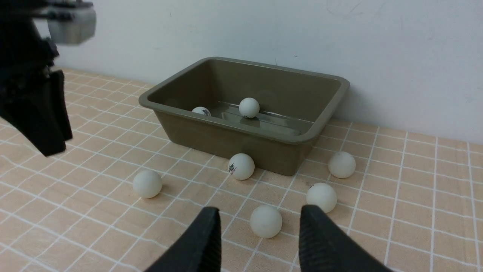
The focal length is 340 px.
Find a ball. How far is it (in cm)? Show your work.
Position in the image: (265, 218)
Edges: (250, 216), (281, 227)
Apparent span = √((281 - 250)² + (227 - 216)²) = 33 px
Real span ≈ 3.9 cm
Distance = focal length × real span / apparent span = 340 × 3.9 / 33 = 40.2 cm
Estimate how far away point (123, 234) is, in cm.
44.6
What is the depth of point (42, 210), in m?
0.49
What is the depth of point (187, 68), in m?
0.67
